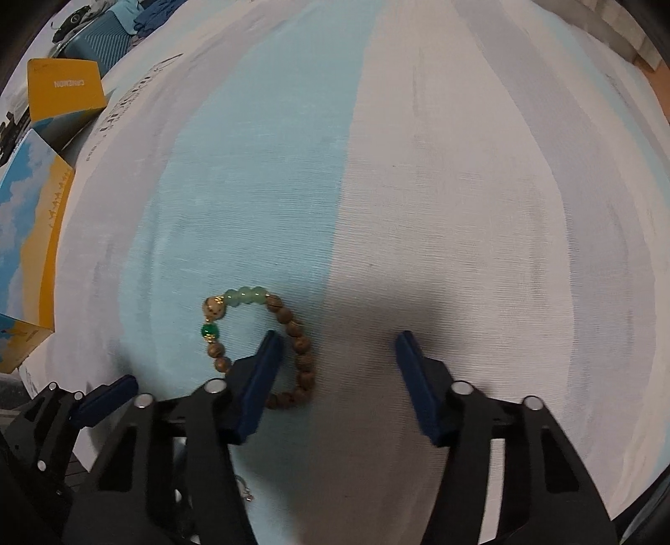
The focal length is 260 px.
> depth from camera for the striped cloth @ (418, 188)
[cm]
13
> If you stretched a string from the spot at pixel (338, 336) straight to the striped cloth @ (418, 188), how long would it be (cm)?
9
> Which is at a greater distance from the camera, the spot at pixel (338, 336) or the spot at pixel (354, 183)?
spot at pixel (354, 183)
